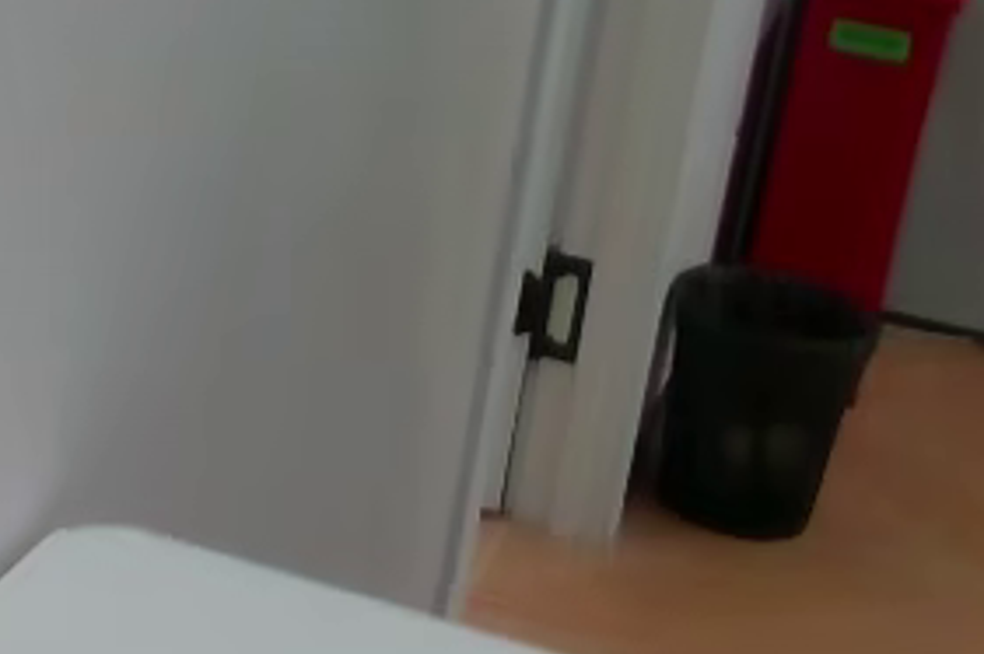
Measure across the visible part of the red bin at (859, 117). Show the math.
Real size ≈ 18.0 cm
Opposite edges: (785, 88), (926, 128)
Apparent size = sqrt((926 - 785)^2 + (128 - 88)^2) = 147 px
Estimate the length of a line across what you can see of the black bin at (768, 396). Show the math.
Real size ≈ 30.4 cm
Opposite edges: (697, 525), (789, 272)
Apparent size = sqrt((789 - 697)^2 + (525 - 272)^2) = 269 px
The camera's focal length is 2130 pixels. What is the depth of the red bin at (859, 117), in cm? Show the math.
Depth = focal length * real size / apparent size = 2130 * 18.0 / 147 = 260.8 cm
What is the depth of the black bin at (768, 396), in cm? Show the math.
Depth = focal length * real size / apparent size = 2130 * 30.4 / 269 = 240.7 cm
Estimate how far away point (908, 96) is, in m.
2.68
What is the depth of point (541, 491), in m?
2.26
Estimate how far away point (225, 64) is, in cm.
80.4
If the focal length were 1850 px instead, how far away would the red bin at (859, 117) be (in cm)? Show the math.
Depth = focal length * real size / apparent size = 1850 * 18.0 / 147 = 226.5 cm
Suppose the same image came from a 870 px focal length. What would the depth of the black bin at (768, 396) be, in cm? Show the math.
Depth = focal length * real size / apparent size = 870 * 30.4 / 269 = 98.3 cm
